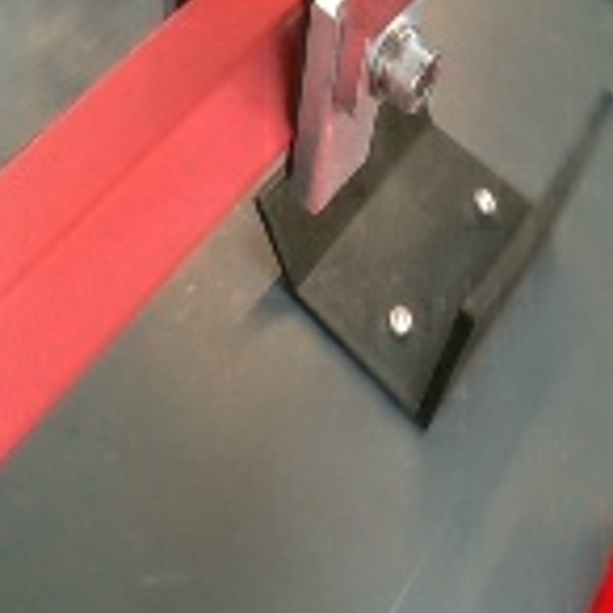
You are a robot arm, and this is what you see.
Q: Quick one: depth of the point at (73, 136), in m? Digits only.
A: 0.114
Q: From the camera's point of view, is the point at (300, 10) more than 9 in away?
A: No
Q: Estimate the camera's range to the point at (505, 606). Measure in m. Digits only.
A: 0.281
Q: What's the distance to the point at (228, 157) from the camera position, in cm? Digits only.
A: 13.0
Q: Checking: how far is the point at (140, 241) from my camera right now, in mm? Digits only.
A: 118
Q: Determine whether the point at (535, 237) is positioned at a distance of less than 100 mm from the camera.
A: No
